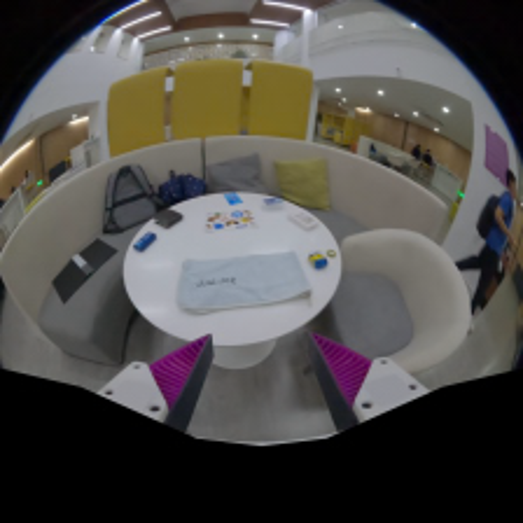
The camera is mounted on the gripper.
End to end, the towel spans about 15 inches.
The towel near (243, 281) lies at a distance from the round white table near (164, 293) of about 9 inches.
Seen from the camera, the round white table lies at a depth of 21 inches.
